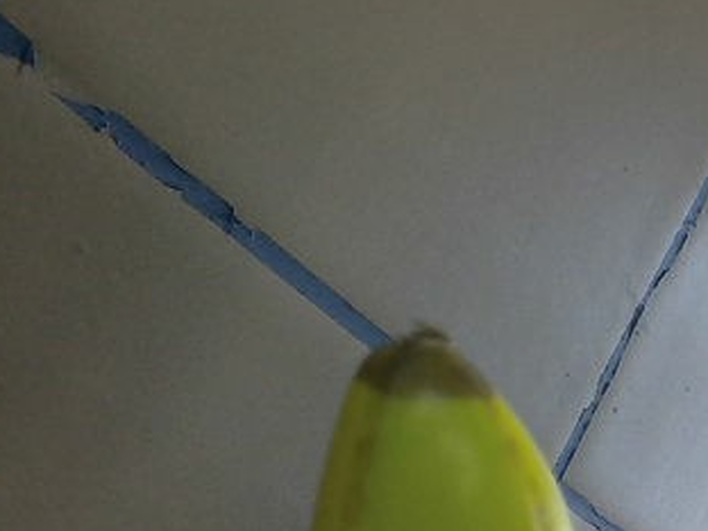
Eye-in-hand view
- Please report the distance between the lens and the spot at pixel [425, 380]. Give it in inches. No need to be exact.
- ~10 in
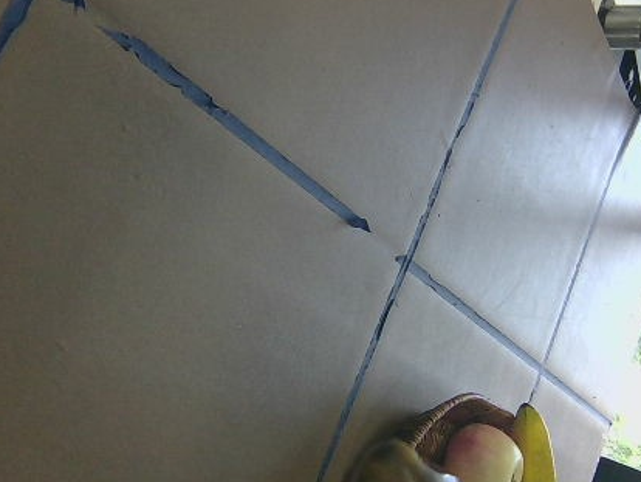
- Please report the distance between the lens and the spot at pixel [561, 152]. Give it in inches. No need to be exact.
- ~34 in
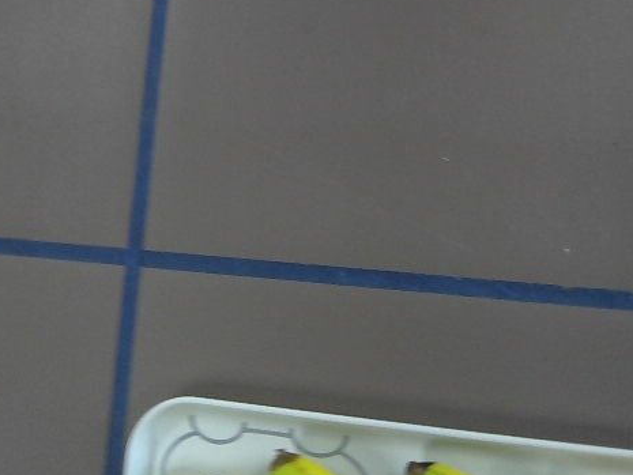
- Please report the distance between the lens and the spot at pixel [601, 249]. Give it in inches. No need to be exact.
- ~13 in
